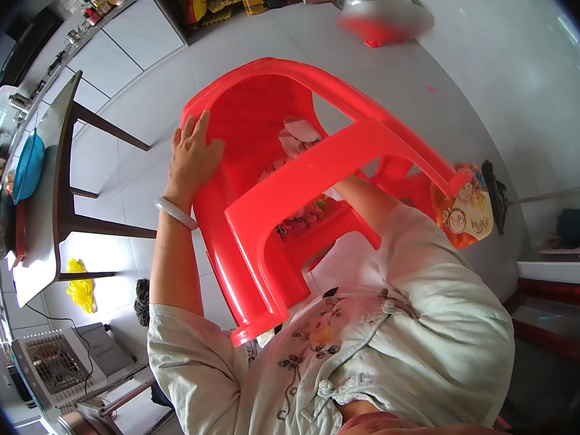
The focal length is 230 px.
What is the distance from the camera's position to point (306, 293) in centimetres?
54.5

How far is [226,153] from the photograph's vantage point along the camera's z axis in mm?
591

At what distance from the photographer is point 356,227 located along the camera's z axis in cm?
56.2

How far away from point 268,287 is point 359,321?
0.126 metres

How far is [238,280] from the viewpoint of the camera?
24.1 centimetres

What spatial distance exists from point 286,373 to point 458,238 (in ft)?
2.106

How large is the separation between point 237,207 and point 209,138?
40.9cm

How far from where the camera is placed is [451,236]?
22.29 inches

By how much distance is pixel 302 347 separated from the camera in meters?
0.272

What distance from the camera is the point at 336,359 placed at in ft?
0.698

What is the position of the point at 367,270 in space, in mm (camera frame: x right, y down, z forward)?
(200, 137, 547)

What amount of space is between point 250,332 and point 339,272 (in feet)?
1.343

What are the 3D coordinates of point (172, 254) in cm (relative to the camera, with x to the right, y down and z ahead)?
(-14.4, 4.4, 24.4)

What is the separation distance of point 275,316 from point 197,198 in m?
0.195

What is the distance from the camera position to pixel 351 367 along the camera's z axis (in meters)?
0.195

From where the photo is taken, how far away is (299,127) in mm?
554

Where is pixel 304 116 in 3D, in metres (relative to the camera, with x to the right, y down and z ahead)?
(0.038, -0.260, 0.538)
